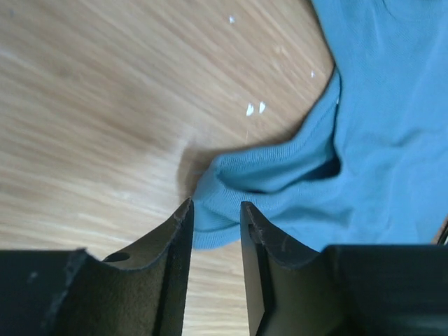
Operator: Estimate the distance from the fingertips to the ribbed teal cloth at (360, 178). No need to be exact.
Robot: 20 centimeters
